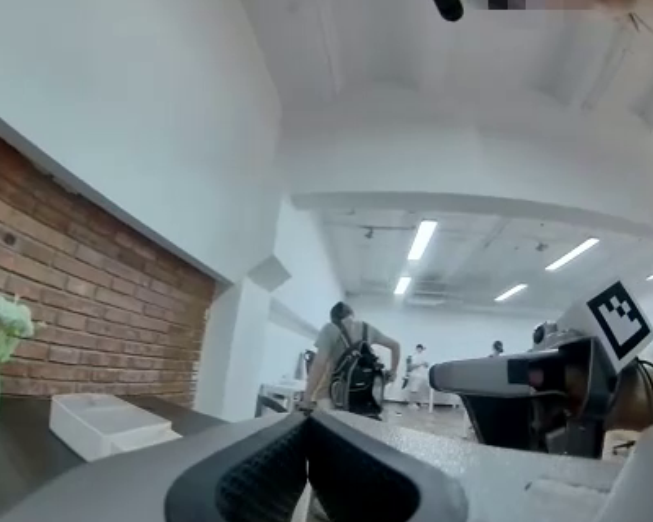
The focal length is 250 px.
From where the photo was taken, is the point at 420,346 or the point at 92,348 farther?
the point at 420,346

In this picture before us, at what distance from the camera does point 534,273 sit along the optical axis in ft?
13.329

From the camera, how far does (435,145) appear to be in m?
1.713

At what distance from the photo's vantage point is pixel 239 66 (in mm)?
1340

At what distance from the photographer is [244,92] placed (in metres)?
1.430

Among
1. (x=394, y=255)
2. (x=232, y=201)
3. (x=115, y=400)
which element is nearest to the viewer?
(x=115, y=400)

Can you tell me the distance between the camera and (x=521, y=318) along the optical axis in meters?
4.677

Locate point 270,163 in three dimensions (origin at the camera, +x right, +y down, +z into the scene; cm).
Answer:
(-43.9, -78.1, 188.8)

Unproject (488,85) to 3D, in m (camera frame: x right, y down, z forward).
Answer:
(1.511, -1.649, 1.857)

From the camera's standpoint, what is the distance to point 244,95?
1439 millimetres

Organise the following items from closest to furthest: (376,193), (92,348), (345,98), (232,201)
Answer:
(92,348)
(232,201)
(376,193)
(345,98)

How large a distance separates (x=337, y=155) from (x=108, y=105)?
1494 millimetres

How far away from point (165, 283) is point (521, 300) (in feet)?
21.126

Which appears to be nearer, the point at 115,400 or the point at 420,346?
the point at 115,400

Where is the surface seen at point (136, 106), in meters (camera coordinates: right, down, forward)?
(-0.674, -0.582, 0.686)

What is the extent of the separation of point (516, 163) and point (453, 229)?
2085 mm

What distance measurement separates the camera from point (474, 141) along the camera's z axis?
5.533 ft

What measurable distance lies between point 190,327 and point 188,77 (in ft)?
4.172

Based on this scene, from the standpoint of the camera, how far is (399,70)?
1.913 metres

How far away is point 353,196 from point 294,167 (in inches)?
20.76

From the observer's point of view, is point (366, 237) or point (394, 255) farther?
point (394, 255)

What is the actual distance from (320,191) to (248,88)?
885 mm

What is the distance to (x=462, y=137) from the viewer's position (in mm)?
1711
